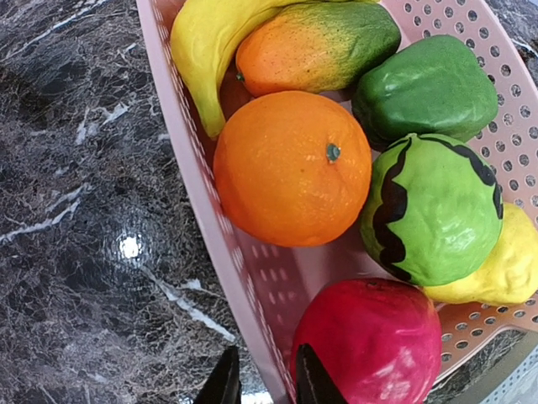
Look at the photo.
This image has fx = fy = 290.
- Pretend the robot grabs the yellow plastic banana and brings it to the orange at (292, 163). Does the gripper carry it left or right in the frame?
= right
- Does the orange at (292, 163) span more than 0.088 meters in width? Return a boolean.
= false
- Looking at the pink slotted plastic basket at (270, 282), would the orange at (292, 163) have to come closer to the camera or go farther from it to end up there?
= farther
- Please state how far the yellow plastic banana at (210, 29) has to travel left/right, up/down and forward/back, in directions relative to the camera, to get to the pink slotted plastic basket at (270, 282). (Unit: meters) No need to be exact.
= right 0.03 / down 0.13 / forward 0.04
- Which direction on screen, down or up, brings the pink slotted plastic basket at (270, 282) to the orange at (292, 163)?
= up
